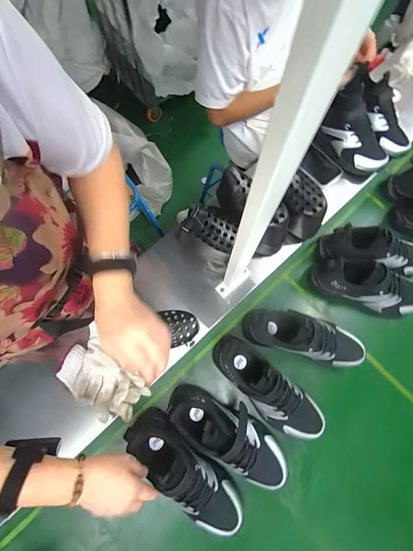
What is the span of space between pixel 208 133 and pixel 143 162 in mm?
542

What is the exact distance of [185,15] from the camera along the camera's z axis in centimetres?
116.9

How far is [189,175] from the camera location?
1.736 meters

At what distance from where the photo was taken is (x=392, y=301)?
538mm

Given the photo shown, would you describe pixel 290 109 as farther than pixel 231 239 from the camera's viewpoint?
No

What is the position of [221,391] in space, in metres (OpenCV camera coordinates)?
(0.033, 0.253, 0.555)

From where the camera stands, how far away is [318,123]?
203 millimetres

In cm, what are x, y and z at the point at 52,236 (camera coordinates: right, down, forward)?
(-15.9, -4.0, 26.4)

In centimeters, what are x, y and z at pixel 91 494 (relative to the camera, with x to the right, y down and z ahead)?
(-15.0, 28.4, 33.1)

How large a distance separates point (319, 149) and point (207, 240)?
17.72 inches

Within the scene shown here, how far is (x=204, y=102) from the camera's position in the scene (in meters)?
0.693

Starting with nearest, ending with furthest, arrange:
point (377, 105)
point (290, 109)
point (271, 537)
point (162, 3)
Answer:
point (290, 109), point (271, 537), point (377, 105), point (162, 3)

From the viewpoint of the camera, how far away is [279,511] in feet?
1.887

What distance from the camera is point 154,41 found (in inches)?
46.16

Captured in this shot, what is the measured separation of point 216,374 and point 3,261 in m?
0.465

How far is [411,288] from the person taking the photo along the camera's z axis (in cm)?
55.6

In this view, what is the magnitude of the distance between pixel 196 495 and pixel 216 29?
0.923 metres

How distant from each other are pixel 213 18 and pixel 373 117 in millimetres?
440

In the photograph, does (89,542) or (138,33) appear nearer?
(89,542)

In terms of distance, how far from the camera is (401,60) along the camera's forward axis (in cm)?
75.5

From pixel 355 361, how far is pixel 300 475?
0.248m

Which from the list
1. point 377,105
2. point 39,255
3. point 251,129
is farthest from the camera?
point 251,129
